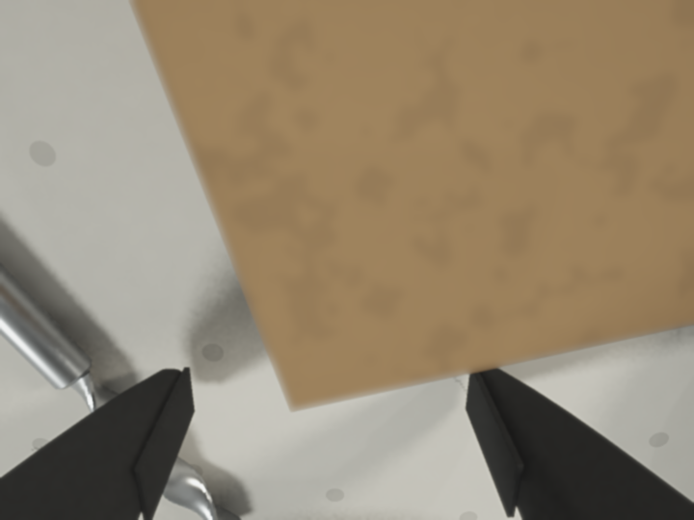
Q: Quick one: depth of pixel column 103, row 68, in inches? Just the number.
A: 3.5
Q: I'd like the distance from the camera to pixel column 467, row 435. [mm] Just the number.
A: 124
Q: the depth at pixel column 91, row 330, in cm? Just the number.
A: 11.0
